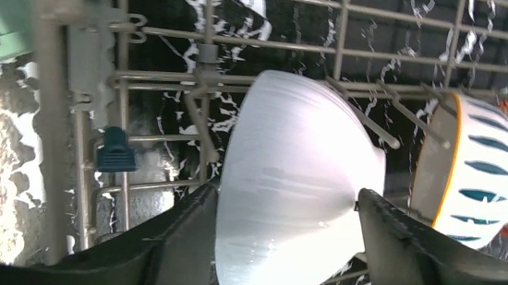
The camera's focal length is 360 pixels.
[request] Looking at the gripper, is the striped bowl at x=468, y=184 off to its left or its right?
[reply] right
[request] What's the approach-axis offset to the striped bowl at x=468, y=184 from the fingertips, in cm? Round it.
[reply] 3
